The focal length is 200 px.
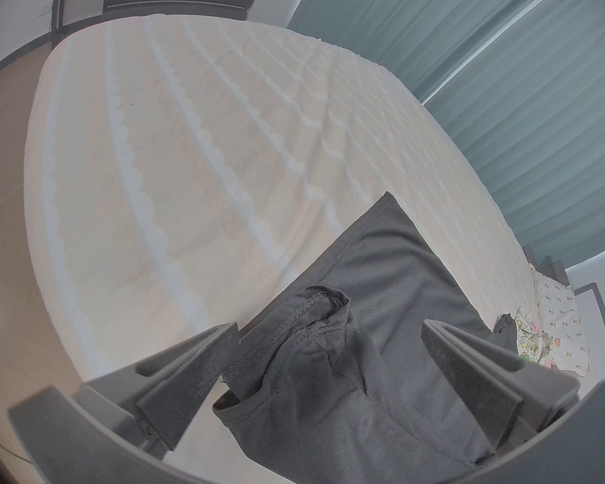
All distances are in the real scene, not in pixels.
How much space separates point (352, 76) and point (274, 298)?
25.47 inches

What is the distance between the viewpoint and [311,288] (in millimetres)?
164

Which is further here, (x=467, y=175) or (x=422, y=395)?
(x=467, y=175)

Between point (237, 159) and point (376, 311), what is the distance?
20.3cm

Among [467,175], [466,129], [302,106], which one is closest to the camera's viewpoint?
[302,106]

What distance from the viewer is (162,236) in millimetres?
134

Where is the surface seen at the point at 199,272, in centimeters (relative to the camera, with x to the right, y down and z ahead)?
(-7.5, 2.2, 13.7)

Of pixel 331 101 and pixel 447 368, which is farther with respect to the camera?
pixel 331 101

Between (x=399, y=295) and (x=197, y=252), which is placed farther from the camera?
(x=399, y=295)

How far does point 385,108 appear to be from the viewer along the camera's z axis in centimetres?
45.9

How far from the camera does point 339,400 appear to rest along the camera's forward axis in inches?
4.97

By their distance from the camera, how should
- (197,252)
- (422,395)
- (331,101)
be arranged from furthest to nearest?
(331,101) > (422,395) > (197,252)

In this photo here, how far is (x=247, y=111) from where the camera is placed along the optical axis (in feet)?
0.718

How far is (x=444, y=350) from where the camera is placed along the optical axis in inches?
2.49

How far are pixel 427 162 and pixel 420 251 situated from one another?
13.22 inches

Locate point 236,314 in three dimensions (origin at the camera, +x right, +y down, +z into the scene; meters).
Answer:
(-0.047, 0.052, 0.137)

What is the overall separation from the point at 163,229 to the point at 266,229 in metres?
0.082

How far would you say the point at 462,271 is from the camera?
0.998 feet

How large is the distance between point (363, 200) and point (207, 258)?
0.192 m

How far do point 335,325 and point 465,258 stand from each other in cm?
36.1

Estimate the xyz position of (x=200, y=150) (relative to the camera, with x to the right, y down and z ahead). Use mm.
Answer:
(-100, -86, 172)

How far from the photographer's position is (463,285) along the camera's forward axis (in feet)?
0.947

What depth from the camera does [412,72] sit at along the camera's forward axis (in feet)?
3.229
